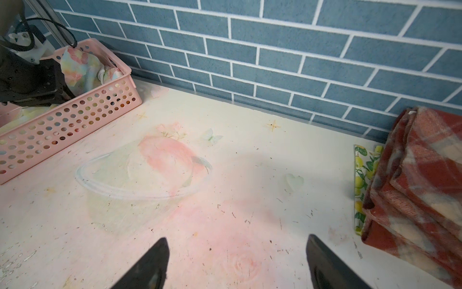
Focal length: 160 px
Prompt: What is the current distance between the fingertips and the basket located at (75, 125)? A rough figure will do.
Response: 439mm.

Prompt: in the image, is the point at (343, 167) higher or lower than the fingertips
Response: Higher.

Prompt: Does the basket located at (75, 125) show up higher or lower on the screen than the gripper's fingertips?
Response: Higher.

